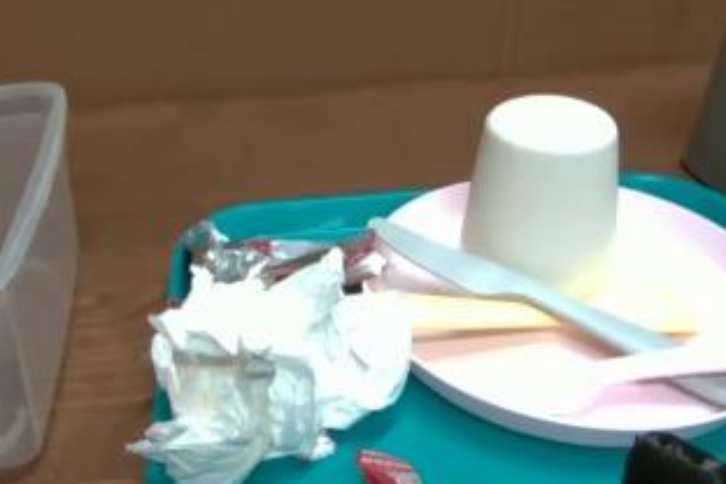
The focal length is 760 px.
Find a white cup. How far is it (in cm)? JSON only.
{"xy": [545, 182], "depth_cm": 32.7}
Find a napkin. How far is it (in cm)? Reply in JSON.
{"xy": [280, 364], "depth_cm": 26.3}
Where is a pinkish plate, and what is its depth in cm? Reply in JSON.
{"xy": [689, 275], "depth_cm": 36.7}
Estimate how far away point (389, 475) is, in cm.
25.9
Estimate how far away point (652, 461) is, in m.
0.090
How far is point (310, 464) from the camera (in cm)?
29.4
